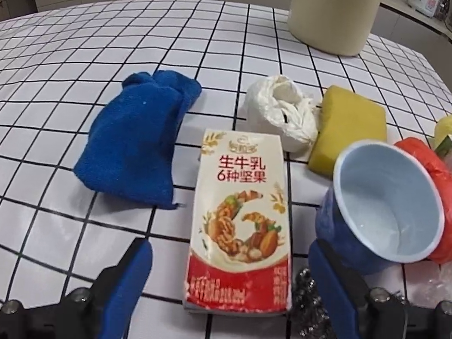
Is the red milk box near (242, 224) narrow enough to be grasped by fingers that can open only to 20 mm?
no
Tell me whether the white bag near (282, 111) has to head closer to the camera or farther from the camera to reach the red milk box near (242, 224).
closer
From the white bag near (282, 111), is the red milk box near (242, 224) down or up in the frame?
down
